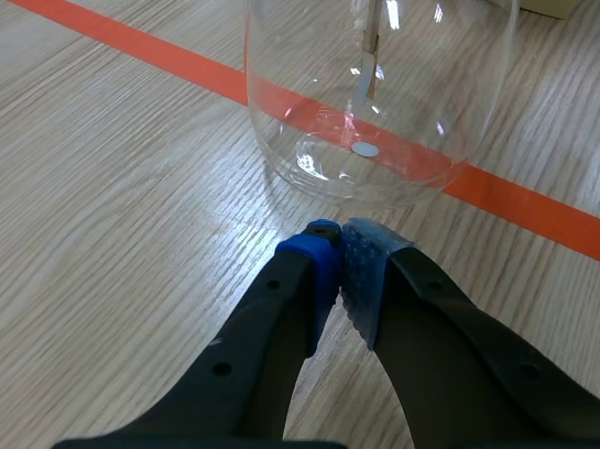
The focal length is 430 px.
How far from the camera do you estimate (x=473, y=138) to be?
0.194 meters

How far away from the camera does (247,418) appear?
7.3cm

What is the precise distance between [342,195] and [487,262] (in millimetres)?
62

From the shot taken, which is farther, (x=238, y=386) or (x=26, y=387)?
(x=26, y=387)

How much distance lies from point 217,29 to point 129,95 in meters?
0.067

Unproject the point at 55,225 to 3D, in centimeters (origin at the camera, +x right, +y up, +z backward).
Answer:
(-10.2, 0.0, -18.1)

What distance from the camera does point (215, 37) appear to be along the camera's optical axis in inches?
9.70

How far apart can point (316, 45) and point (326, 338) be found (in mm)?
163

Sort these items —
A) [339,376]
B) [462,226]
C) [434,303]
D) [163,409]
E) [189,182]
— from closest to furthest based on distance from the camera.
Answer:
1. [163,409]
2. [434,303]
3. [339,376]
4. [462,226]
5. [189,182]

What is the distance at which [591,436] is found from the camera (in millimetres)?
66

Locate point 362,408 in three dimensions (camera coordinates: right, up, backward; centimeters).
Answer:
(2.0, -5.8, -13.5)

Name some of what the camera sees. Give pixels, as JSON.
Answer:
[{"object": "flask", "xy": [381, 70]}]

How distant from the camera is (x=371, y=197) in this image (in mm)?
178

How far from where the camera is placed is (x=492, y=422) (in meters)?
0.082

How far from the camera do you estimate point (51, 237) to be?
0.178 metres

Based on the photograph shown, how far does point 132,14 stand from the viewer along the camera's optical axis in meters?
0.265

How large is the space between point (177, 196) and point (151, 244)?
0.025 metres

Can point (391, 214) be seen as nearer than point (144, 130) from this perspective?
Yes
